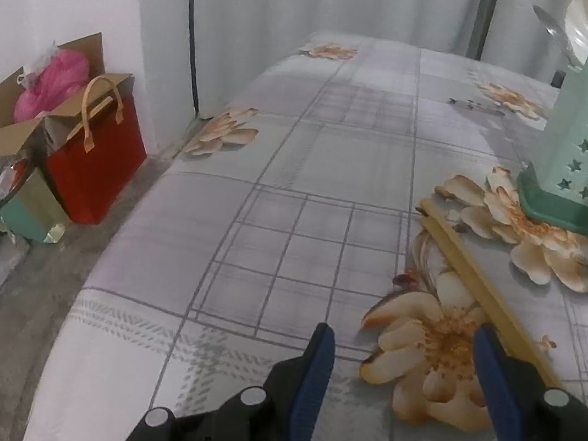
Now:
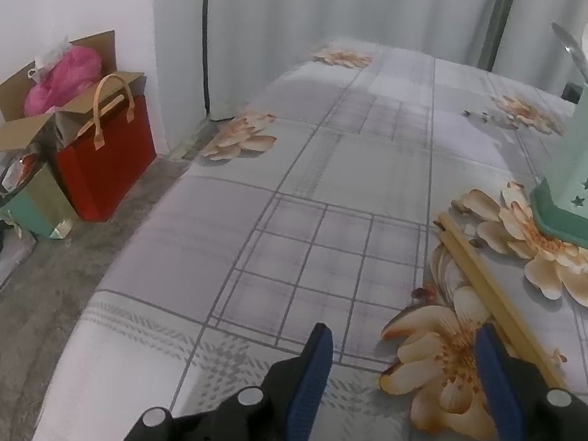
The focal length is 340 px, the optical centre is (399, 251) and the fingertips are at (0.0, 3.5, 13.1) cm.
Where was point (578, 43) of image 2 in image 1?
[561, 25]
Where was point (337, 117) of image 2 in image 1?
[319, 109]
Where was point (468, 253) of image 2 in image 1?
[451, 239]
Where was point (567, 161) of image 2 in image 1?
[552, 143]
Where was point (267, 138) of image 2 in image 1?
[248, 131]
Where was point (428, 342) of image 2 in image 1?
[410, 329]
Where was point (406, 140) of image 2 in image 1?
[389, 129]
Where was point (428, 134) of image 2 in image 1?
[412, 122]
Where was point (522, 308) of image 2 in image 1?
[508, 294]
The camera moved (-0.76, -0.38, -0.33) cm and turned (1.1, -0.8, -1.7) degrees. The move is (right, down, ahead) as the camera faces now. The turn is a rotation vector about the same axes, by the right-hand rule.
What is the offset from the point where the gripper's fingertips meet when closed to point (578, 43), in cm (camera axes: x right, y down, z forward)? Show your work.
Match in image 1: (561, 25)
Lens distortion: too large to triangulate
Estimated depth ≈ 18.8 cm
Right of the camera ≈ 13.1 cm
Down from the camera ≈ -15.2 cm
From the fingertips = (right, down, depth) − fingertips = (13.1, -15.2, 18.8) − (0.0, 3.5, 13.1) = (13.1, -18.7, 5.7) cm
Between the fingers? no
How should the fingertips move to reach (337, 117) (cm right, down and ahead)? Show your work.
Match in image 1: (319, 109)
Lens distortion: too large to triangulate
Estimated depth ≈ 28.9 cm
Right of the camera ≈ -5.7 cm
Down from the camera ≈ -12.3 cm
From the fingertips = (right, down, depth) − fingertips = (-5.7, -12.3, 28.9) − (0.0, 3.5, 13.1) = (-5.7, -15.8, 15.8) cm
Between the fingers? no
